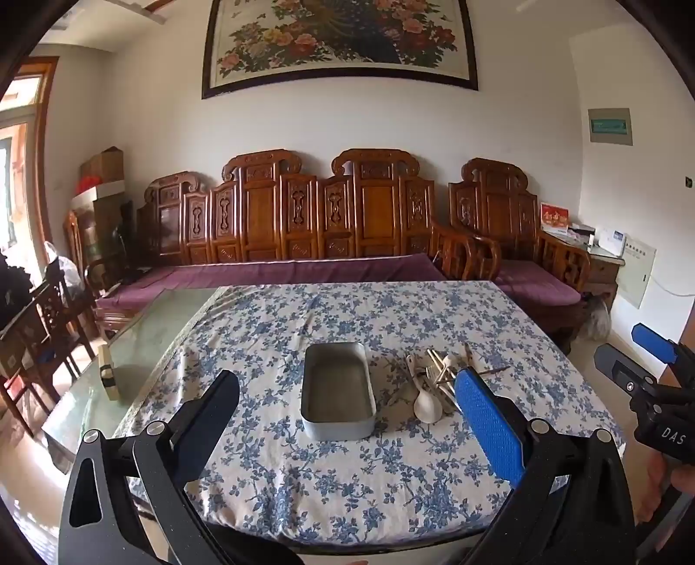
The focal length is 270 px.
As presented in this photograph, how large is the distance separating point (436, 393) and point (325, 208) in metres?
1.282

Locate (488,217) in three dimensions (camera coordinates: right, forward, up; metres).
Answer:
(0.910, 1.493, 0.500)

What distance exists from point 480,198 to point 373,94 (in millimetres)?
934

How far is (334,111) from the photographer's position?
1337 mm

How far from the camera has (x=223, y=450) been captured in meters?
0.364

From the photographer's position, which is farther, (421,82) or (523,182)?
(523,182)

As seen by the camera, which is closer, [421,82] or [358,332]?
[358,332]

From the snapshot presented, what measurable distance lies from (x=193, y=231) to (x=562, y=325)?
7.498ft

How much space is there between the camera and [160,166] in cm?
142.4

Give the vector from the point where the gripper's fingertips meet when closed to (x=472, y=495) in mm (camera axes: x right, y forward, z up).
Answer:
(187, 151, -262)

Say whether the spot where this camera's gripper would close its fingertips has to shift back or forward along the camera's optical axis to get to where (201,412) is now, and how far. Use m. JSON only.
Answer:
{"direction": "back", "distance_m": 0.052}

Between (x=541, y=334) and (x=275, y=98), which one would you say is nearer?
(x=541, y=334)

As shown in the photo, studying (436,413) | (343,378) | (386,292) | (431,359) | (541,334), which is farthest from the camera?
(386,292)

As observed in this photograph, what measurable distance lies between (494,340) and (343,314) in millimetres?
432

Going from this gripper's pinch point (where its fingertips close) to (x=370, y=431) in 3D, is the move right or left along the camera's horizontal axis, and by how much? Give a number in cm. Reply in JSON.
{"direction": "right", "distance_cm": 3.9}

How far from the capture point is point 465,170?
1431mm

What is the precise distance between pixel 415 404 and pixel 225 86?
1.961 metres

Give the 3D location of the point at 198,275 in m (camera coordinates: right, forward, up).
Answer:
(-0.865, 1.386, 0.120)

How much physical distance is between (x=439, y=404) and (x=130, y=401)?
0.665 m

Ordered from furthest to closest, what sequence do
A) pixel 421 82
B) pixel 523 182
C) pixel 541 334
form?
pixel 523 182 > pixel 421 82 > pixel 541 334

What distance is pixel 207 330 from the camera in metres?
0.695

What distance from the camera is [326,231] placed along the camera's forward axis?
153.7 cm

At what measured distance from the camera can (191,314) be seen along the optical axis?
775mm

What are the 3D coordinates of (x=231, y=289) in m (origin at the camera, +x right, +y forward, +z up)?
(-0.429, 0.927, 0.023)

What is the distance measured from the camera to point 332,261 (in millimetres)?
1490

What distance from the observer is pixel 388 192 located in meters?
1.481

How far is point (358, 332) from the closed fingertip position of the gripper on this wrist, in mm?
560
